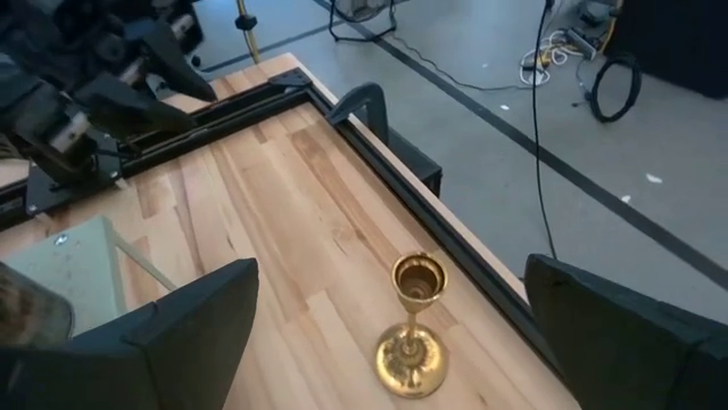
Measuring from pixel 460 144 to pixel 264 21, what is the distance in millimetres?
2134

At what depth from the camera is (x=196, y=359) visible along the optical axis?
0.238 feet

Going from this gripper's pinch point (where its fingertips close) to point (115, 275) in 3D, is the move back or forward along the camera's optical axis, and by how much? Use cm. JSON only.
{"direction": "forward", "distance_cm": 14.1}

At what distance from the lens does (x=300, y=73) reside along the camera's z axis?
64.5cm

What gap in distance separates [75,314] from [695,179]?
2.00m

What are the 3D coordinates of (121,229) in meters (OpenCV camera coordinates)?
(-0.316, 0.030, 0.480)

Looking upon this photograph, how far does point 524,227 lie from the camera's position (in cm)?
143.1

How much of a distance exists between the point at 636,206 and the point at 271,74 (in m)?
1.47

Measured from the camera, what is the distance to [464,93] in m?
2.04

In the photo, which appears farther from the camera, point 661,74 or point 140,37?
point 661,74

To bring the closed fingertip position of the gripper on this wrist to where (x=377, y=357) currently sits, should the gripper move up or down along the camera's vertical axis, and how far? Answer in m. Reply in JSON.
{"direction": "down", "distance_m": 0.119}

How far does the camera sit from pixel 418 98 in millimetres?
2062

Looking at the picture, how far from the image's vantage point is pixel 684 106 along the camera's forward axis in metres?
1.76

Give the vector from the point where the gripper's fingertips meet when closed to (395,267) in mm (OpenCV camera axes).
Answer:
(9, 17, 106)

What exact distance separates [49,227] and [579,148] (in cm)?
186.4

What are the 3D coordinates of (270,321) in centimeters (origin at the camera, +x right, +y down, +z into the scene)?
(-9.3, 11.7, 37.4)

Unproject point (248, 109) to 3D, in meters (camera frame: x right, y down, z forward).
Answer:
(-0.185, -0.159, 0.603)

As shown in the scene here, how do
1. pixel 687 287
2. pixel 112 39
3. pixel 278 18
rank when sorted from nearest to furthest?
pixel 112 39 → pixel 687 287 → pixel 278 18

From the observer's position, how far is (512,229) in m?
1.43

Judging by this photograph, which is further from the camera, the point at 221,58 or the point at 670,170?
the point at 221,58

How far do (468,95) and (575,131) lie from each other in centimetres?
57.8

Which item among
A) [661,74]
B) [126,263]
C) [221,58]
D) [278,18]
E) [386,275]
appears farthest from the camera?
[278,18]

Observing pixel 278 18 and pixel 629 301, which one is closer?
pixel 629 301

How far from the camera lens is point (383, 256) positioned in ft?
1.34

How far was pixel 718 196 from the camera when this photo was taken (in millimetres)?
1414

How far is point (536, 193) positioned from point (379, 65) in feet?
4.32

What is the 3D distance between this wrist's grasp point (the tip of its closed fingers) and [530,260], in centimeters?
3.8
